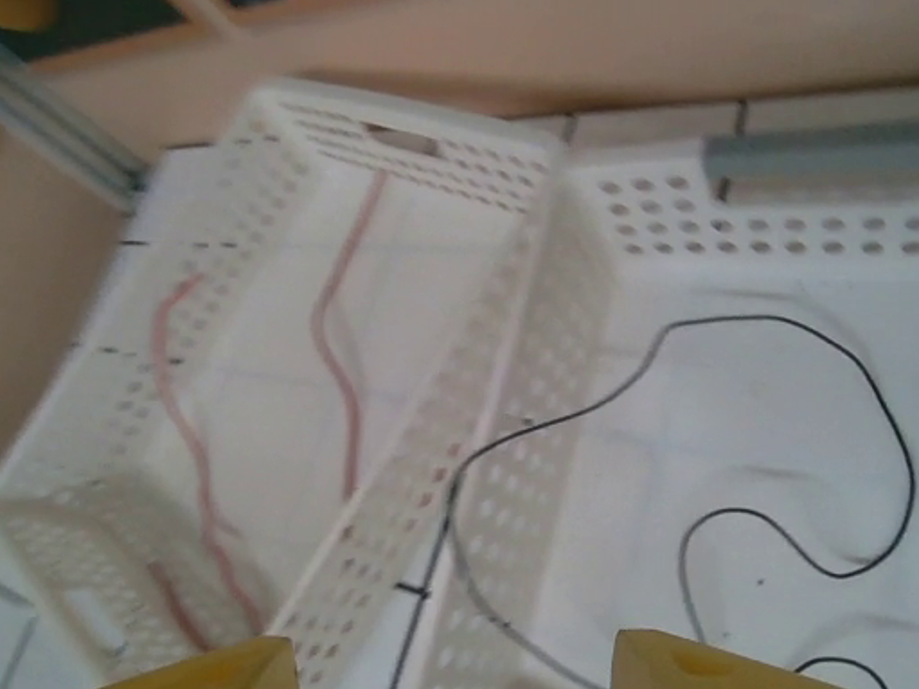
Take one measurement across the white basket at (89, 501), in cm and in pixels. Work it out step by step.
Actual size: about 33.3 cm
Opposite edges: (105, 676), (452, 113)
Size in pixels = sqrt((452 - 105)^2 + (676 - 113)^2) = 661 px
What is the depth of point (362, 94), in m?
0.41
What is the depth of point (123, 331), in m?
0.46
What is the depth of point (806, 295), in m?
0.32
